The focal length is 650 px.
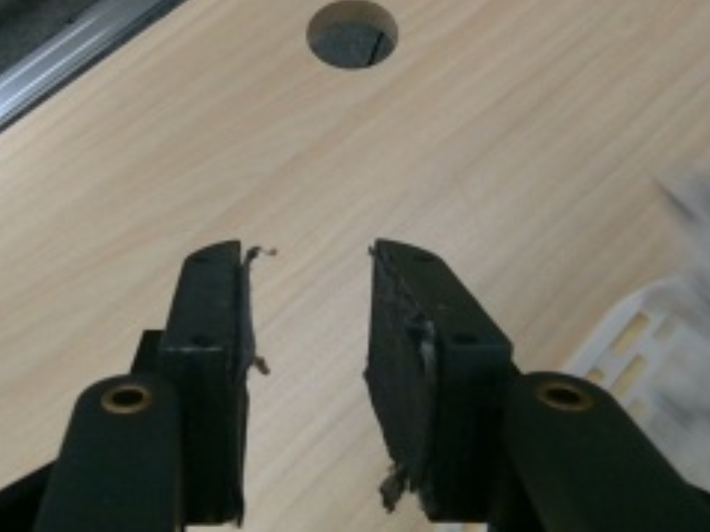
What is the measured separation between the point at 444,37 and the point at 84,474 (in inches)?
13.10

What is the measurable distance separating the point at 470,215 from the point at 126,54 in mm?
202

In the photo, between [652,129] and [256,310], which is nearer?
[256,310]

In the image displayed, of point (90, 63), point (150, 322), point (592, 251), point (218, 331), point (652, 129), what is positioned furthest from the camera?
point (90, 63)

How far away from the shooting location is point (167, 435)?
0.064 metres

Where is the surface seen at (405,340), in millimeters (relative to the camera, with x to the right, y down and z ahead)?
(6, 10, 90)

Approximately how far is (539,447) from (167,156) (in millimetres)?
280

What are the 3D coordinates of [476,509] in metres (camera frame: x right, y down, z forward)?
(0.015, 0.030, 0.084)

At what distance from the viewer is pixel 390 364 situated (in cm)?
9.9

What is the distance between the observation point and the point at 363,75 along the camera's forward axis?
33.8 cm

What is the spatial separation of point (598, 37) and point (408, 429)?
0.324m

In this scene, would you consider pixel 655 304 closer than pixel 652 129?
Yes

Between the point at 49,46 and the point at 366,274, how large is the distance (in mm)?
1029

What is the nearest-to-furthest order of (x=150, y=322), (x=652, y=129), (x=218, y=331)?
1. (x=218, y=331)
2. (x=150, y=322)
3. (x=652, y=129)

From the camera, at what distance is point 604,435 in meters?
0.069

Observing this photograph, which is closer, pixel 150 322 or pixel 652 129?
pixel 150 322

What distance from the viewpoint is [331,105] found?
330mm

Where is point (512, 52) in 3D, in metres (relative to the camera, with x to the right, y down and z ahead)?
(0.081, -0.112, 0.349)

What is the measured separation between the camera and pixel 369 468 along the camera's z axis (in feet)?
0.866

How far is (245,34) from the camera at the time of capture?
345mm

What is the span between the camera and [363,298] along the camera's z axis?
291 mm

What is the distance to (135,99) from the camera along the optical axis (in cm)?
32.5
